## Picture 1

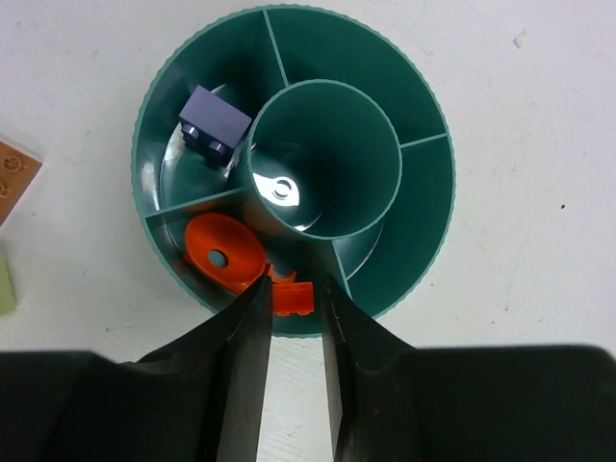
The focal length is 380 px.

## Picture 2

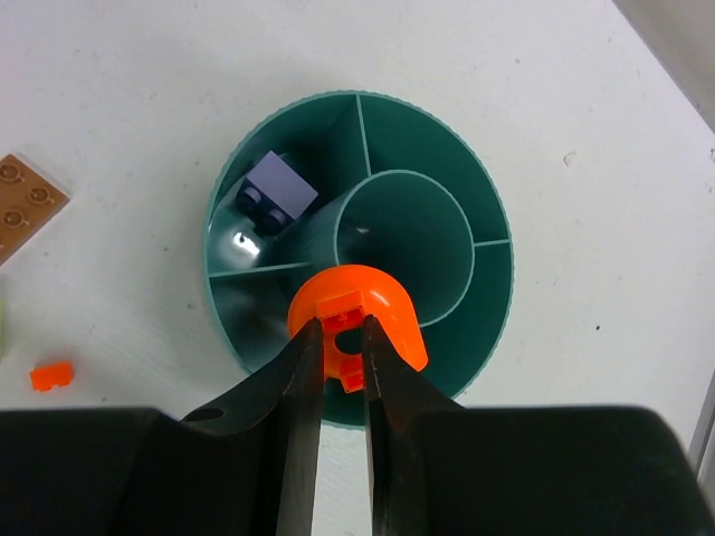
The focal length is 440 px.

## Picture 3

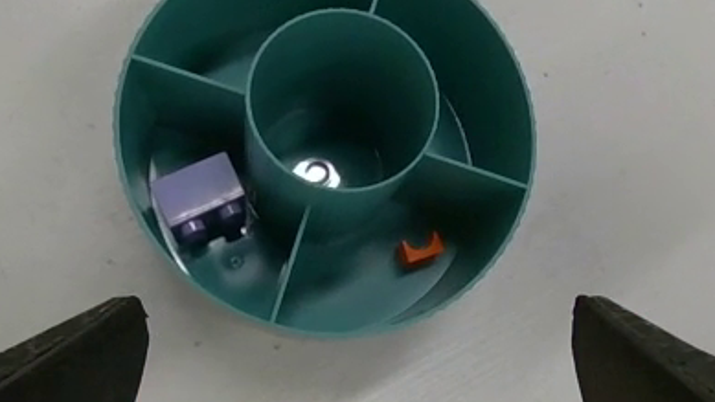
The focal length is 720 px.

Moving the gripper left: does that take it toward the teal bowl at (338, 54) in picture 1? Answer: No.
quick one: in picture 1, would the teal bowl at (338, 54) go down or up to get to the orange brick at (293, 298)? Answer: Down.
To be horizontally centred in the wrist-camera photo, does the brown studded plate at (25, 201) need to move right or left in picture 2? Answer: Right.
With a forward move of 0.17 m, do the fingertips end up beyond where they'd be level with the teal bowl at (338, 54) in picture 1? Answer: Yes.
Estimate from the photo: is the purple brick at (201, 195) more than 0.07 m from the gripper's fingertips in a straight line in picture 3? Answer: Yes.
